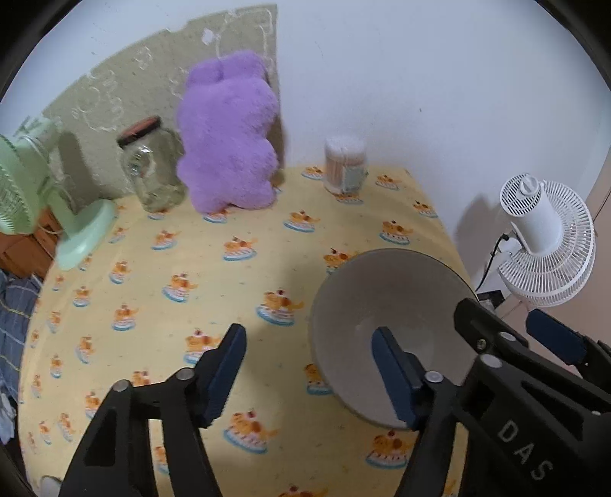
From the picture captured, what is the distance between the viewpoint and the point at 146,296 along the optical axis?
22.2 cm

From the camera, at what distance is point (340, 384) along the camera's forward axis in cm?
11.7

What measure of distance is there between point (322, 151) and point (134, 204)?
13.67 inches

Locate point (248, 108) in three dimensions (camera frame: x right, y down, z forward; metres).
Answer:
(-0.067, -0.178, 0.213)

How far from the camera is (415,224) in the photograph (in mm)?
281

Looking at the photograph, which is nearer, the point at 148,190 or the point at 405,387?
the point at 405,387

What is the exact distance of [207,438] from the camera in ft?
0.47

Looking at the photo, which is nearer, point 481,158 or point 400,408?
point 400,408

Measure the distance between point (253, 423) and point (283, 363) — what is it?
58mm

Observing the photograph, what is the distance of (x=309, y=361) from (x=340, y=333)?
5.6 centimetres

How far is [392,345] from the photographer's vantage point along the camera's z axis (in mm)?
92

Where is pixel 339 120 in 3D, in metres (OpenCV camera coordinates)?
(0.049, -0.227, 0.312)

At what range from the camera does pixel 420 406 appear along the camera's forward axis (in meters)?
0.06

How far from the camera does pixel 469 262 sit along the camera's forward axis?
2.148ft

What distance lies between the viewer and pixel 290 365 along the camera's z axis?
0.605ft

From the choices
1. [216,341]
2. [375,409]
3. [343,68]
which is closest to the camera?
[375,409]

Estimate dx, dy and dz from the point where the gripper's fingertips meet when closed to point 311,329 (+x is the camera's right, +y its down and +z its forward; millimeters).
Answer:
(2, 2, 3)

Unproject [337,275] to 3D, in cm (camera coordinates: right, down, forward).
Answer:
(2.0, 0.6, 15.4)

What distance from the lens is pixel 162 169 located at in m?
0.26

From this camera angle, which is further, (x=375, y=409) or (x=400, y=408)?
(x=375, y=409)

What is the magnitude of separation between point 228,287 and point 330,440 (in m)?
0.17

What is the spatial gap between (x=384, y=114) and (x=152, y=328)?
16.91 inches

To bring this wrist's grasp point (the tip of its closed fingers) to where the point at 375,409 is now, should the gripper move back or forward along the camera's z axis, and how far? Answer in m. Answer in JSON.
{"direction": "back", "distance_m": 0.025}

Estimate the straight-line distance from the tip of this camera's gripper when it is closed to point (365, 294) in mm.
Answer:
56

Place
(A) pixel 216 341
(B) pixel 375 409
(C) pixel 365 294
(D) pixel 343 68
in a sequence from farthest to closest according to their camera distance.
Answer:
(D) pixel 343 68, (A) pixel 216 341, (C) pixel 365 294, (B) pixel 375 409

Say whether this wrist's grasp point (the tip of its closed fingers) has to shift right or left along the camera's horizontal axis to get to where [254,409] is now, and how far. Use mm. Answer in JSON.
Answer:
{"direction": "left", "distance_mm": 43}

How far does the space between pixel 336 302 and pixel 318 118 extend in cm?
29.4
